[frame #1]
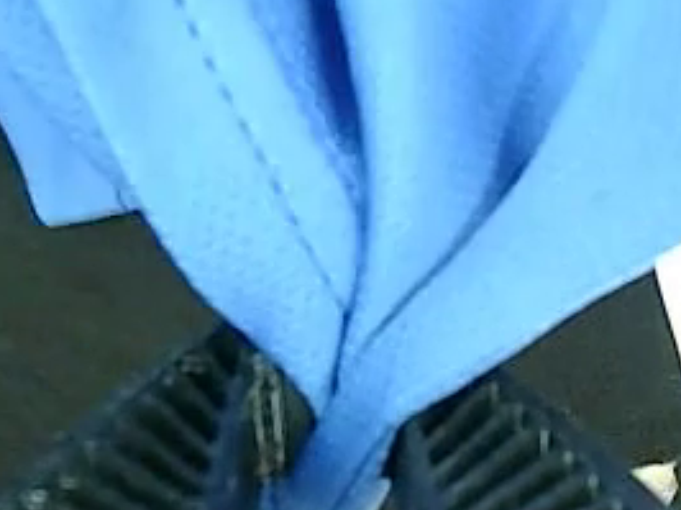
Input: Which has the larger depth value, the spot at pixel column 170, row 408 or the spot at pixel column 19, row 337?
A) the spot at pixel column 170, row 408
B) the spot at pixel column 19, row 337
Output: B) the spot at pixel column 19, row 337
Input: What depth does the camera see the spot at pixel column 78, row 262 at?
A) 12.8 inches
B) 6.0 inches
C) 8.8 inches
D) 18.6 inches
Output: C) 8.8 inches
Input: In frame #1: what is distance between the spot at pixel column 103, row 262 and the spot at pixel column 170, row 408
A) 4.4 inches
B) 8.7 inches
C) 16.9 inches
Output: A) 4.4 inches
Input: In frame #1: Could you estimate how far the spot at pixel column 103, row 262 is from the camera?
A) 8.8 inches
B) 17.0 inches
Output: A) 8.8 inches
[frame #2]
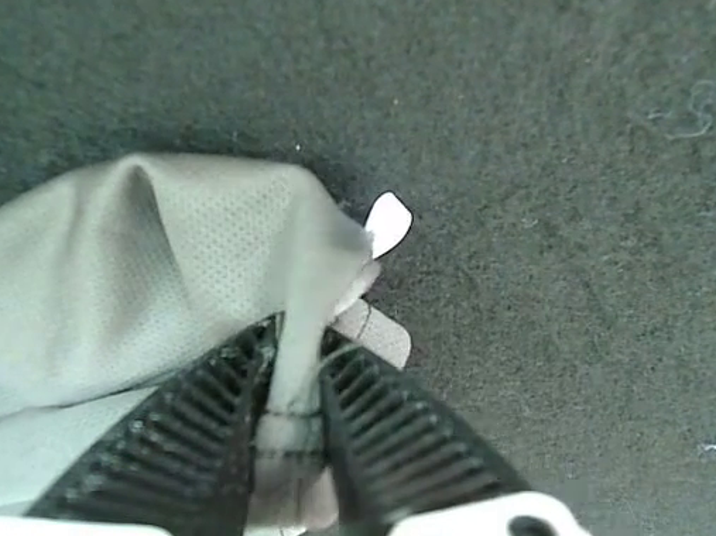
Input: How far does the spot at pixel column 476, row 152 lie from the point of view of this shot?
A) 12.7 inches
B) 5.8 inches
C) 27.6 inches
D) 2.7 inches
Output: B) 5.8 inches
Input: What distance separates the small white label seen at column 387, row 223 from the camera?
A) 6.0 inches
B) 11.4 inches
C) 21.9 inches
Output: A) 6.0 inches
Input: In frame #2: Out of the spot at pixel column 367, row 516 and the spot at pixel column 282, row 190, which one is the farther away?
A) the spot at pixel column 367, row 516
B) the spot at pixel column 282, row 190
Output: B) the spot at pixel column 282, row 190
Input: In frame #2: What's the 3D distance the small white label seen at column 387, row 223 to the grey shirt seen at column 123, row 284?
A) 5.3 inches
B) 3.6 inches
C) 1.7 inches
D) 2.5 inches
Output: D) 2.5 inches
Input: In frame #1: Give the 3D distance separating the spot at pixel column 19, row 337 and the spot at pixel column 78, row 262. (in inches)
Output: 0.9 inches.
